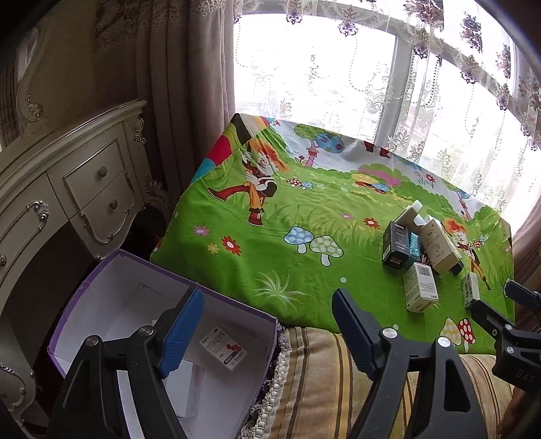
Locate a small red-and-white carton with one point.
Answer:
[223,348]

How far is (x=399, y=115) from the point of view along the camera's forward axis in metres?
0.547

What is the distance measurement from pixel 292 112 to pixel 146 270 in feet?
2.256

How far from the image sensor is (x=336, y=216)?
1.322 feet

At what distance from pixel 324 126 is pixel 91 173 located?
30.47 inches

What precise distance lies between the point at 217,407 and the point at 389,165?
777 mm

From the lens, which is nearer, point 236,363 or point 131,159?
point 236,363

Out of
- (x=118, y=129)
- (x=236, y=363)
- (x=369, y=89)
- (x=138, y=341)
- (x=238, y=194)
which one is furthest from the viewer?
(x=369, y=89)

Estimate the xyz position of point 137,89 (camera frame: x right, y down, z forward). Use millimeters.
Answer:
(-413, -462, 451)

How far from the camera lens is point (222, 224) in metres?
0.326

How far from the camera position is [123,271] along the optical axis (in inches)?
12.55

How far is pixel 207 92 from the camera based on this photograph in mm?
468

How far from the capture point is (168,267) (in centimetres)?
28.9

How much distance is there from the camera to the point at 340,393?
0.131 metres

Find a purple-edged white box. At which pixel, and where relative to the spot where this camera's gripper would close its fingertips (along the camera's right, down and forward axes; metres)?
(142, 304), offset (-0.244, 0.105, 0.210)

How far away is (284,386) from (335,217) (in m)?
0.325

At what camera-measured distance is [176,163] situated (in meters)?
0.638

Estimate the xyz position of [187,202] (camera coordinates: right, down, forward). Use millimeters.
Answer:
(-128, -50, 319)

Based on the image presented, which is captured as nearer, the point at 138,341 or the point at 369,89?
the point at 138,341
